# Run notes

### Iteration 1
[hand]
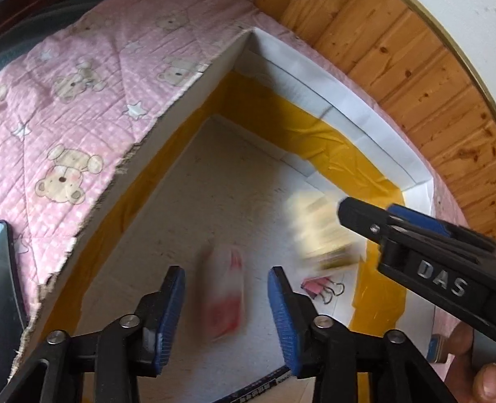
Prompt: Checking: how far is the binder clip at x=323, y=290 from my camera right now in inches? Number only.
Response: 9.6

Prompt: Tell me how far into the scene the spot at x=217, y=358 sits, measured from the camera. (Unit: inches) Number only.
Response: 7.2

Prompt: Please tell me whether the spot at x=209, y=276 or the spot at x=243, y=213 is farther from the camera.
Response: spot at x=243, y=213


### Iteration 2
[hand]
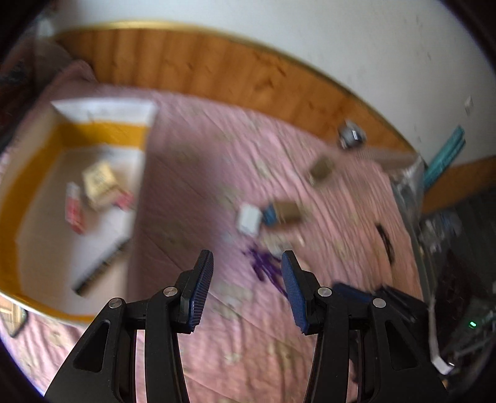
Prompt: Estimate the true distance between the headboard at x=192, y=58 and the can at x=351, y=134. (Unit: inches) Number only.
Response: 18.4

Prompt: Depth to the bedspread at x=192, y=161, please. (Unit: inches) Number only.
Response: 14.4

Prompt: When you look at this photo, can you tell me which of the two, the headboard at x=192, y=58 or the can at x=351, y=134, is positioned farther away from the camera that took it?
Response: headboard

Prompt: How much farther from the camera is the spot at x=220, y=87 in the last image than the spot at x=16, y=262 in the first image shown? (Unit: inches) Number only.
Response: 14.1


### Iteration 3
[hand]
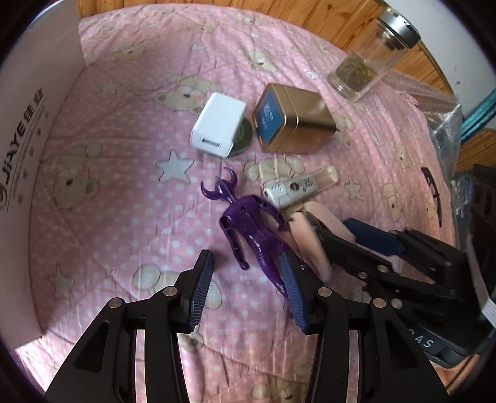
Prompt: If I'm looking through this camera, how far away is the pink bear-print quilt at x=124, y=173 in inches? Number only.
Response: 4.7

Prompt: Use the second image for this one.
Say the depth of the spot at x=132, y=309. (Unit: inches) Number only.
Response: 2.6

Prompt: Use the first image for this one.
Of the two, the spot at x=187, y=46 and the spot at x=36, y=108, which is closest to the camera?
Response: spot at x=36, y=108

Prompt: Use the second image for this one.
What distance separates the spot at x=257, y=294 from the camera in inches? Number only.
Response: 10.6

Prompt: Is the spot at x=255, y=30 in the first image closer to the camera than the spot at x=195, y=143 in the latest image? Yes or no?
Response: No.

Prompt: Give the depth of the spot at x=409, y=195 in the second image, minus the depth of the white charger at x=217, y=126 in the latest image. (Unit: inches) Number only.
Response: 23.9

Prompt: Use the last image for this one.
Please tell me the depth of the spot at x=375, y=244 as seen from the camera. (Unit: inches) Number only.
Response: 5.0

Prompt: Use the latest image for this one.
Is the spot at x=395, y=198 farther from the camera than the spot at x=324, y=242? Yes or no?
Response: Yes.

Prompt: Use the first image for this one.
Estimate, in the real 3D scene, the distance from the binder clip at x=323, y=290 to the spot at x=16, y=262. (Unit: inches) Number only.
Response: 11.6

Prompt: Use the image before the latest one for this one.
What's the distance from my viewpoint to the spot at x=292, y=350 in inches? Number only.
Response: 9.1

